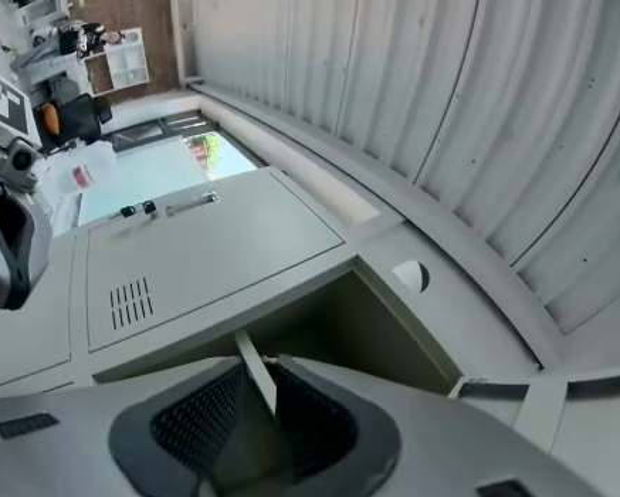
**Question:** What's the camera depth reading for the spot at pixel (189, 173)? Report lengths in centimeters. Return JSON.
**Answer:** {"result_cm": 183}

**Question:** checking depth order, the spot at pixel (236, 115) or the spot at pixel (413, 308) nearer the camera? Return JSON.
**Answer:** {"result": "spot at pixel (413, 308)"}

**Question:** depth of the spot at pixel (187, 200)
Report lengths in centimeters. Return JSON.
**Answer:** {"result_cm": 38}

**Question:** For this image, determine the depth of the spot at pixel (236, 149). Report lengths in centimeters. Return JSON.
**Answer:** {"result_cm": 230}

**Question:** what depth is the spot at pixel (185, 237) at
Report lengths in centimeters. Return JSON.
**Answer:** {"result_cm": 32}

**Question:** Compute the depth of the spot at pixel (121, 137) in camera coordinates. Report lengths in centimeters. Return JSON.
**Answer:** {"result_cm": 226}

